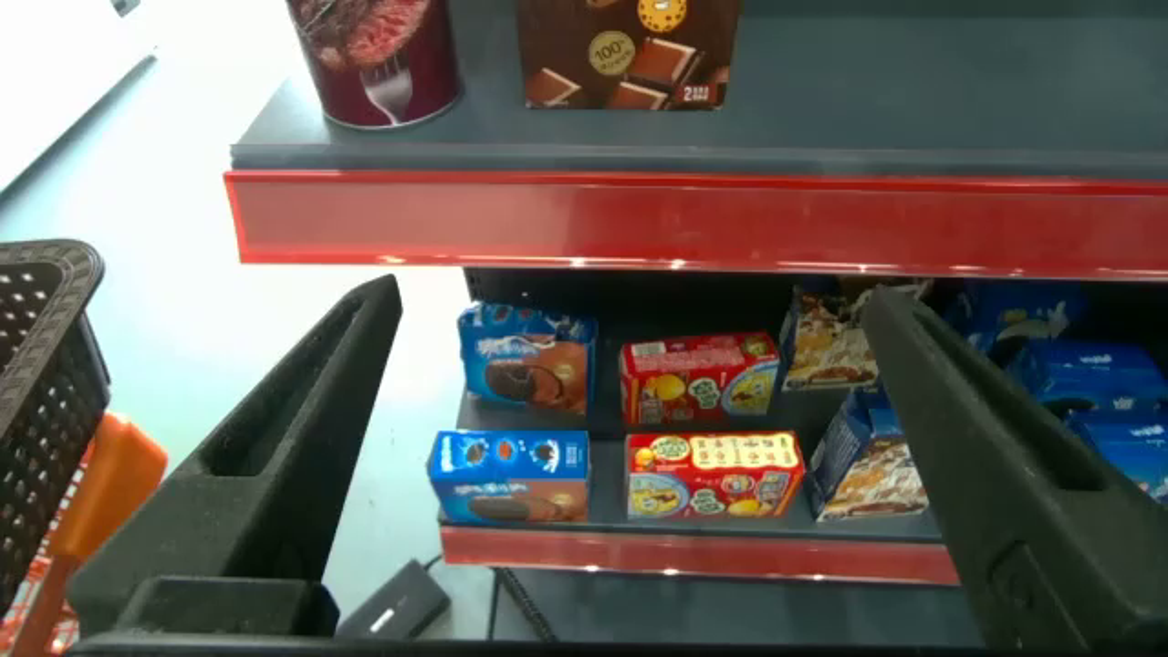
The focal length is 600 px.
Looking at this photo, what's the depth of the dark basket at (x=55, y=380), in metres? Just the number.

0.274

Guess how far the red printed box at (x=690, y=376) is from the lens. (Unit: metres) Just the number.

0.582

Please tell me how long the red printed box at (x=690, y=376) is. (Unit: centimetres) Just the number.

15.4

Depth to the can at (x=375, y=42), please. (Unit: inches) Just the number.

9.5

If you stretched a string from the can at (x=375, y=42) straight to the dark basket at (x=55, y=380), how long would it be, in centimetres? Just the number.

21.5

